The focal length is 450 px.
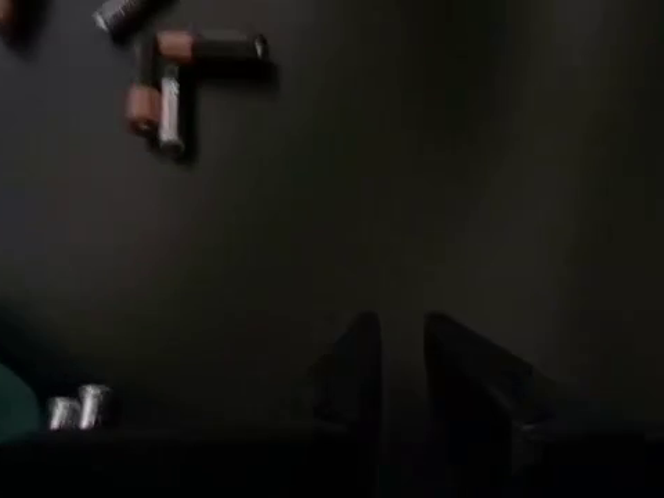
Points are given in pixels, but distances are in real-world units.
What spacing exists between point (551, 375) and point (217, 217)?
5.16 inches

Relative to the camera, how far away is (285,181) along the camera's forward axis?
7.02 inches

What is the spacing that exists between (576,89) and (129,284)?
7.36 inches

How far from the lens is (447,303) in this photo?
0.476 feet

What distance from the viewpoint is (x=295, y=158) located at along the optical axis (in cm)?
18.2

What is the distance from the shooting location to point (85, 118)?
220mm

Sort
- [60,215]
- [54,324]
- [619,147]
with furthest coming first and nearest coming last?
[60,215]
[54,324]
[619,147]

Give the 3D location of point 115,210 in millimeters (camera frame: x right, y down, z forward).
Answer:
(-90, -16, 193)

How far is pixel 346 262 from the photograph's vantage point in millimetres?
159

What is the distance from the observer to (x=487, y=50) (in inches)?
7.13

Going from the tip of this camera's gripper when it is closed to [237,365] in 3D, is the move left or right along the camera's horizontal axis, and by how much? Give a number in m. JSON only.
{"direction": "left", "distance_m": 0.049}

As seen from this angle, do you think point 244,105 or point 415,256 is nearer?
point 415,256

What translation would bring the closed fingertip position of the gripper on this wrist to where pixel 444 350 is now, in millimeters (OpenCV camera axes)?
(4, 0, -24)

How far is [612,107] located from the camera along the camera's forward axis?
0.158 metres

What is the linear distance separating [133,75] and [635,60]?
0.727 feet

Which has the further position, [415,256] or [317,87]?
[317,87]

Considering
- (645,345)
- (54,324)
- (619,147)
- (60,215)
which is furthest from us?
(60,215)

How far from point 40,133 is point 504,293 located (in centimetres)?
22.2

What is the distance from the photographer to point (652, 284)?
5.20 inches

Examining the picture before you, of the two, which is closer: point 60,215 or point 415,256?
point 415,256

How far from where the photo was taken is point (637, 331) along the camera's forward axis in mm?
128

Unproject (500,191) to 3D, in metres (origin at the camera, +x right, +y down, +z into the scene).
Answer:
(0.060, -0.020, 0.156)

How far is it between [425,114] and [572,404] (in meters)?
0.138

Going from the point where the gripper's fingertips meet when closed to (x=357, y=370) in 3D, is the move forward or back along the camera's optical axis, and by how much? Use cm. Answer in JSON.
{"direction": "back", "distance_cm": 3.6}

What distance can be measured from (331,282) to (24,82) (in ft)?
0.672

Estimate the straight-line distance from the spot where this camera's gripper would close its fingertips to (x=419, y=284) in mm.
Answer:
44

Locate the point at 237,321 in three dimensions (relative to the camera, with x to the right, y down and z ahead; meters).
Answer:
(-0.033, 0.026, 0.160)
